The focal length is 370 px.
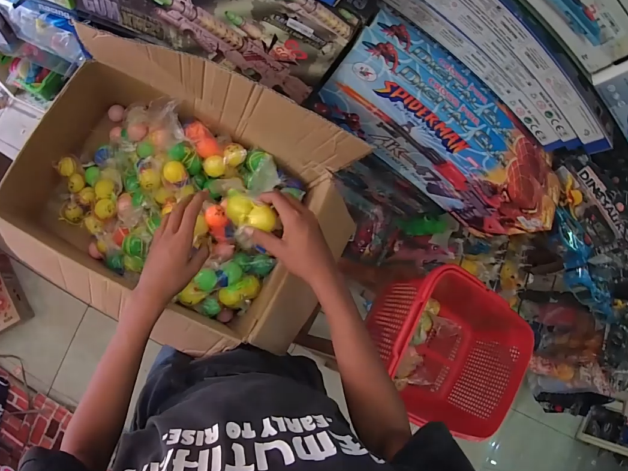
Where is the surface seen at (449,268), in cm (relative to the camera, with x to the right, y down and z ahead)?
(25.5, 5.8, 65.6)

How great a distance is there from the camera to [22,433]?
96.5 centimetres

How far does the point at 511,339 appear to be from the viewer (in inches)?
30.71

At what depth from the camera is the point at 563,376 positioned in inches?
49.18

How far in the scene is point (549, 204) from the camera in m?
0.518

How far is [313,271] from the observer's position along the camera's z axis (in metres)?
0.458

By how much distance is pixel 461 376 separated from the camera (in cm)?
87.5

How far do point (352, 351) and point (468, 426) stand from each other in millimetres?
548

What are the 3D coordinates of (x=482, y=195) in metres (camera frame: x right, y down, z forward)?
(0.279, -0.064, 0.559)

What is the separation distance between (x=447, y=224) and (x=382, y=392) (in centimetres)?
60.9

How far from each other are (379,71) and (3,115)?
1521 mm

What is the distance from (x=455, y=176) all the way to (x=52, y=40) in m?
0.947

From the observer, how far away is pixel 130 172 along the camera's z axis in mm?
619

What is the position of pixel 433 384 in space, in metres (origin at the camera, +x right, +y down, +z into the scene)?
(0.329, 0.376, 0.877)

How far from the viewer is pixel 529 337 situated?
0.733 m

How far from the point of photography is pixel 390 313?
78.9 cm
